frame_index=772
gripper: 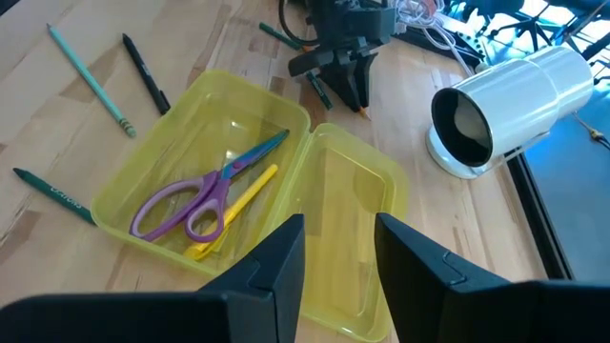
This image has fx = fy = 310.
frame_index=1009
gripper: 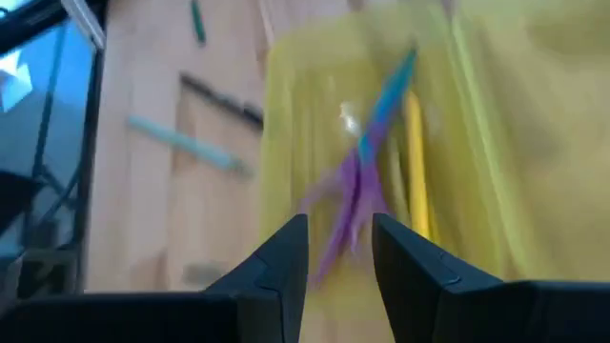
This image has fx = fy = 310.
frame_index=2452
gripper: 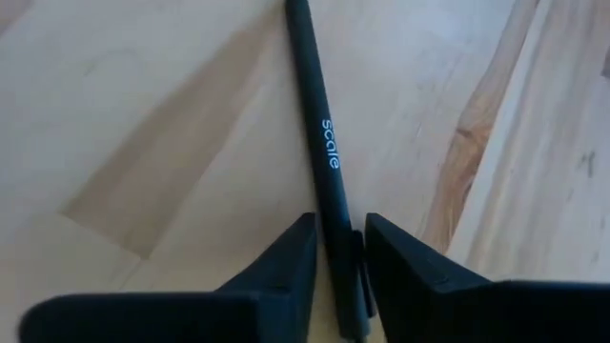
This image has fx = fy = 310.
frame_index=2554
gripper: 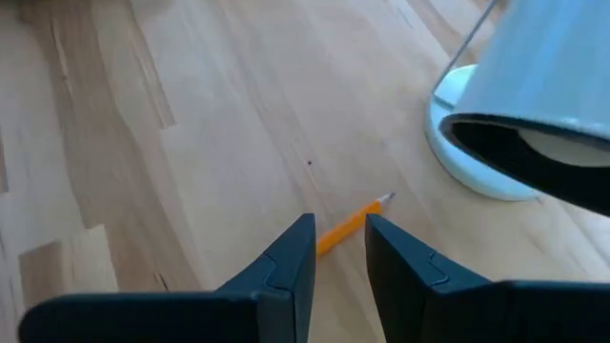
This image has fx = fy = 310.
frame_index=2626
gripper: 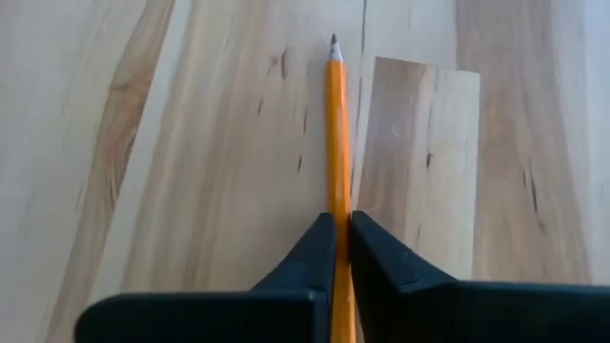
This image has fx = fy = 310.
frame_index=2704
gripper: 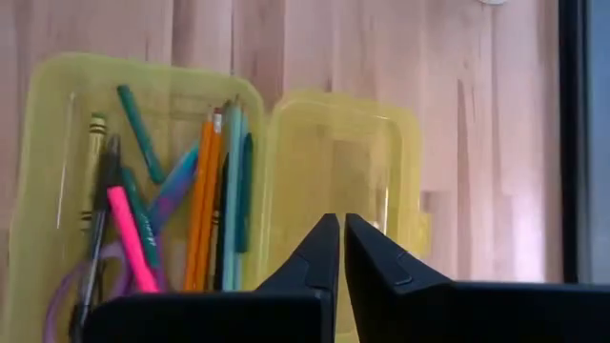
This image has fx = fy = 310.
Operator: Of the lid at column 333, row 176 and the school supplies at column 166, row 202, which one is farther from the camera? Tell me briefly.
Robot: The lid, I'd say.
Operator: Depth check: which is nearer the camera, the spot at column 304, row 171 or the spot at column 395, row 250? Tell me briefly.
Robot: Going with the spot at column 395, row 250.
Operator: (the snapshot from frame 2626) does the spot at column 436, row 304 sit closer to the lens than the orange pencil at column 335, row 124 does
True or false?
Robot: True
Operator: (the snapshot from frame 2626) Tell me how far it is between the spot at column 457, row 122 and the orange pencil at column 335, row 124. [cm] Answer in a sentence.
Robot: They're about 4.0 cm apart.
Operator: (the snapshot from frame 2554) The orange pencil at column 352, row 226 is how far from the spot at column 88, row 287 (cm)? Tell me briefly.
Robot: Around 14.8 cm.
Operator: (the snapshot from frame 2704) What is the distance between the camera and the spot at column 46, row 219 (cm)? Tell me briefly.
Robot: Estimated at 20.7 cm.
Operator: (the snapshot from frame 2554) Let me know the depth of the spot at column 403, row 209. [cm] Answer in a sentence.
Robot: The spot at column 403, row 209 sits about 19.2 cm away.
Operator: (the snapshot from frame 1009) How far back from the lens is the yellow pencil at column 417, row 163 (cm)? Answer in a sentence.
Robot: The camera is 21.5 cm from the yellow pencil at column 417, row 163.
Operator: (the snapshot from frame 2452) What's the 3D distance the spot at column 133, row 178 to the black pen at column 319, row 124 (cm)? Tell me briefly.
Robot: Approximately 5.9 cm.
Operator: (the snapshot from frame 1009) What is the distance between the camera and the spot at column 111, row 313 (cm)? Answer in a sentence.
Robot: It's roughly 3.5 cm from the lens.
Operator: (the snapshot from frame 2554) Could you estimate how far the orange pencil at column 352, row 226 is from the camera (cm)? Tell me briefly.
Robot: 18.4 cm or so.
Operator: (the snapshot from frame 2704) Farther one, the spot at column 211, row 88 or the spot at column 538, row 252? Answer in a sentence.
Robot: The spot at column 538, row 252 is further.
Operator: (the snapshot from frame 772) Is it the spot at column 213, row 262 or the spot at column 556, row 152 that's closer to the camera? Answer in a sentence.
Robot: I'd say the spot at column 213, row 262.
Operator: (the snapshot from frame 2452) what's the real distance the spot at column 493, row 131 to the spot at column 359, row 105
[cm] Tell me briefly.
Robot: Around 5.6 cm, point to point.
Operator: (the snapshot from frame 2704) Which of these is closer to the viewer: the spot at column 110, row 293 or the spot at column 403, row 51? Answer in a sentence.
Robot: The spot at column 110, row 293 is nearer the lens.
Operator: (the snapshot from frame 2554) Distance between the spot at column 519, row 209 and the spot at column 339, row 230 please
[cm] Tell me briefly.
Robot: Just about 11.8 cm.
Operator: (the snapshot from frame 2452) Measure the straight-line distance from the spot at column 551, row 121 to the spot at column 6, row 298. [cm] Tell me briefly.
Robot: Somewhere around 19.5 cm.
